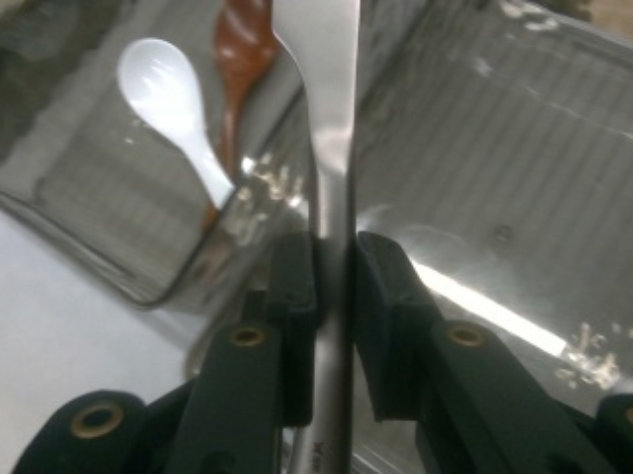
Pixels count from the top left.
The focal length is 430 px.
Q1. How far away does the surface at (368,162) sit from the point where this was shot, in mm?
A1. 238 millimeters.

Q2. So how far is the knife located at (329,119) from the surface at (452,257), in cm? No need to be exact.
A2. 15 centimeters.

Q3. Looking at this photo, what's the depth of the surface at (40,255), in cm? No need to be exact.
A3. 25 centimeters.

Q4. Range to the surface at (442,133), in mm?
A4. 238 millimeters.

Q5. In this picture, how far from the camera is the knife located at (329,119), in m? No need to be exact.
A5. 0.09 meters.

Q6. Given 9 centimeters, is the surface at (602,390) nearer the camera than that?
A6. Nope.

